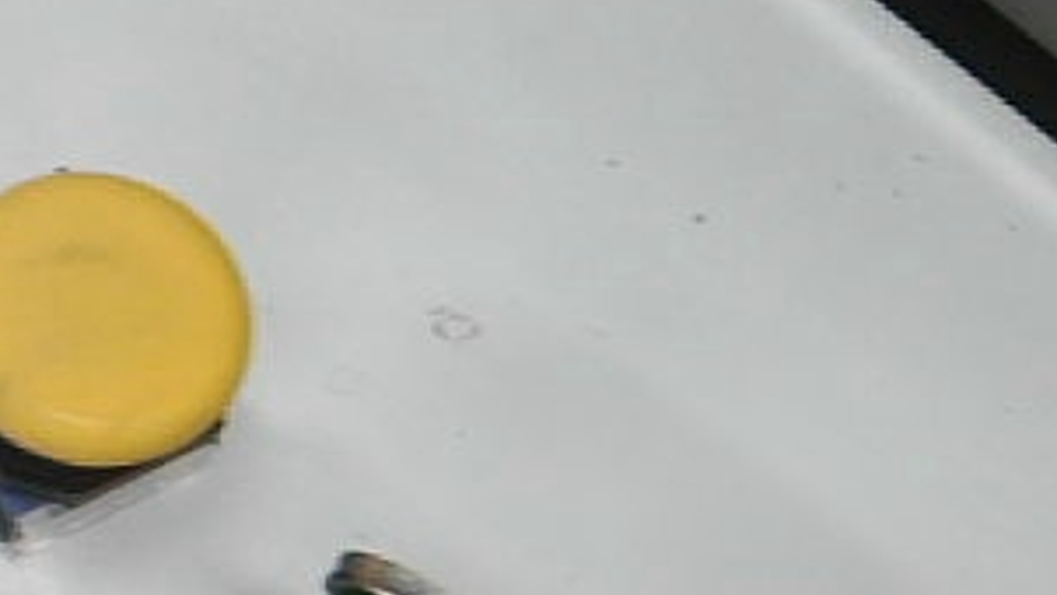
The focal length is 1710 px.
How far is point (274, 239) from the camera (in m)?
0.30
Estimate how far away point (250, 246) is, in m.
0.30
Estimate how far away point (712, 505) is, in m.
0.32
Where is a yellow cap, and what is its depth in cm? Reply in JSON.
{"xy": [89, 295], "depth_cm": 21.8}
